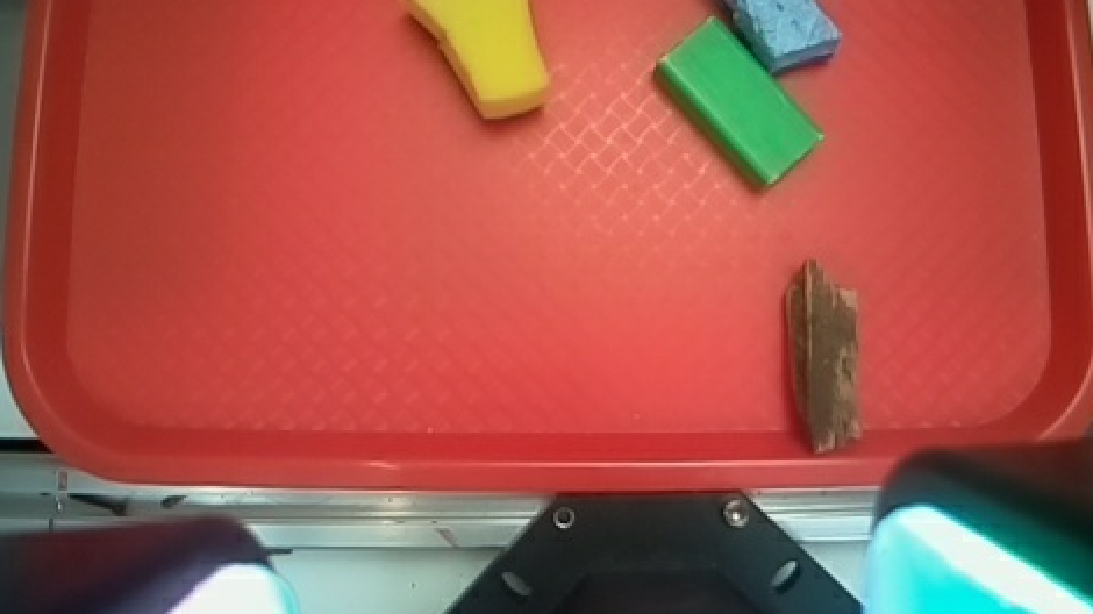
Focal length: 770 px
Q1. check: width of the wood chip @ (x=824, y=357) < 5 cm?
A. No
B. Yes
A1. B. Yes

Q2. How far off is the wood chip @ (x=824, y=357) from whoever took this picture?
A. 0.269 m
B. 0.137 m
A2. A. 0.269 m

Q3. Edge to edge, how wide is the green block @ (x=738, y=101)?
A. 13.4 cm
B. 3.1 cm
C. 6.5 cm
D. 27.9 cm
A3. B. 3.1 cm

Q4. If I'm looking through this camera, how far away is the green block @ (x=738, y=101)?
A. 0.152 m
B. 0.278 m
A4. B. 0.278 m

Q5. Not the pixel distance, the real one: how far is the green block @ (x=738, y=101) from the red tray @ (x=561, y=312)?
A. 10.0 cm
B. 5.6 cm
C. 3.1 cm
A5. A. 10.0 cm

